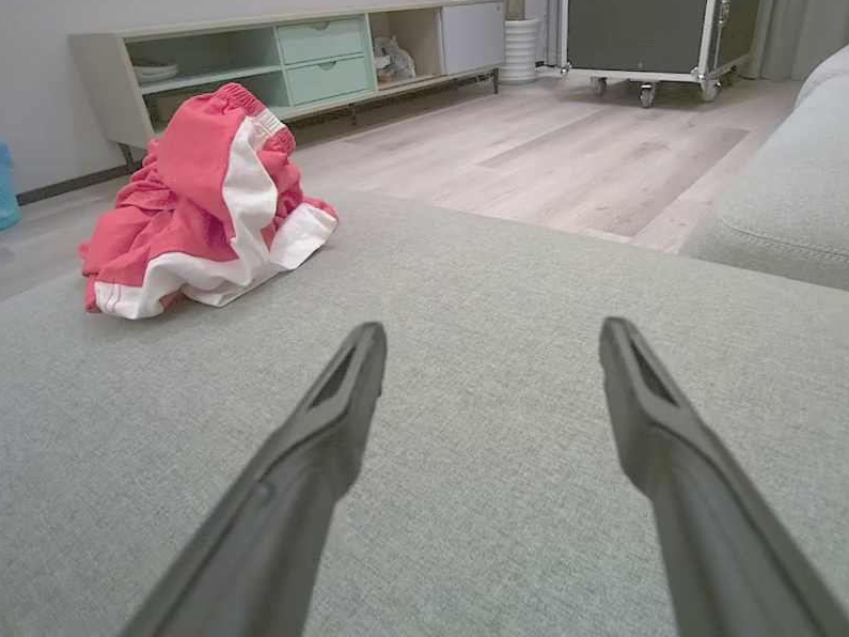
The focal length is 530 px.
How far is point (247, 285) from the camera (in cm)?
36.4
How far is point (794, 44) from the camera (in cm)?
295.7
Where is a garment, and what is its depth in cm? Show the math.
Position in the image: (201, 219)
Opposite edges: (83, 273), (292, 155)
Size in pixels = √((292 − 83)² + (273 − 155)²) = 240 px
Physical size ≈ 16.8 cm
Depth = focal length × physical size / size in pixels = 530 × 16.8 / 240 = 37.1 cm
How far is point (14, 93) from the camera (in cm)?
163.7
